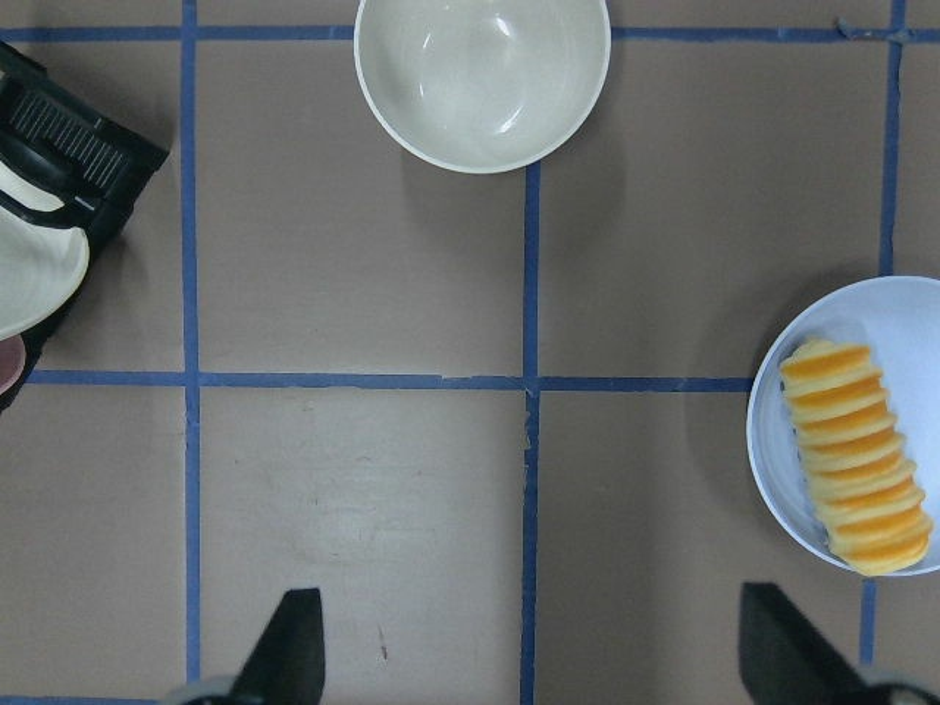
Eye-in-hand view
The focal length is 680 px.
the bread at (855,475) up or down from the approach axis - down
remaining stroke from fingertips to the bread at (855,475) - 27.0 cm
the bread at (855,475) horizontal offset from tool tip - 22.8 cm to the right
